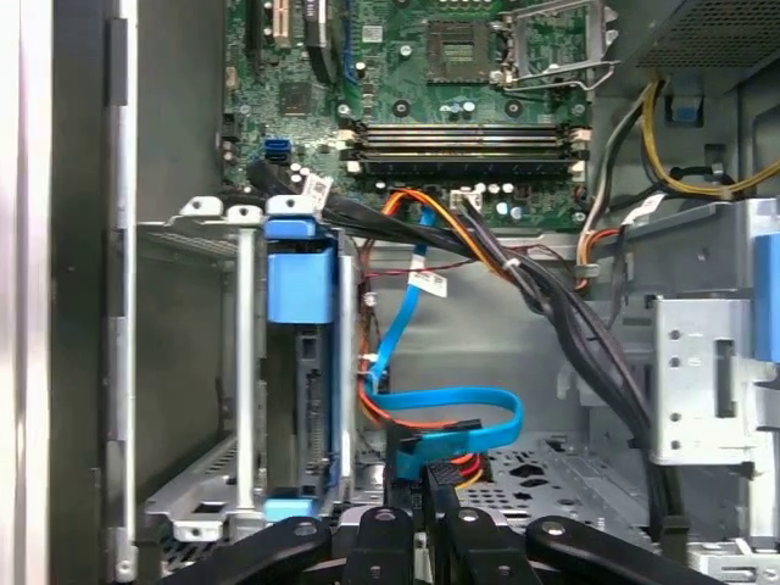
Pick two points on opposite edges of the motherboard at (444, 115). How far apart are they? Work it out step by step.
Physical span ≈ 24.3 cm
Opposite edges: (224, 115), (589, 115)
Span in pixels = 589 - 224 = 365 px
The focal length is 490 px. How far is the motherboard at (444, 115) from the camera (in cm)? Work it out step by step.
Distance = focal length × physical span / span in pixels = 490 × 24.3 / 365 = 32.6 cm
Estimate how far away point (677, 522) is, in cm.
17.0
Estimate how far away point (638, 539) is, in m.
0.19
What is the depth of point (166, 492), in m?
0.20
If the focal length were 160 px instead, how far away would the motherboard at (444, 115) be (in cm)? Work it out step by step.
Distance = focal length × physical span / span in pixels = 160 × 24.3 / 365 = 10.7 cm
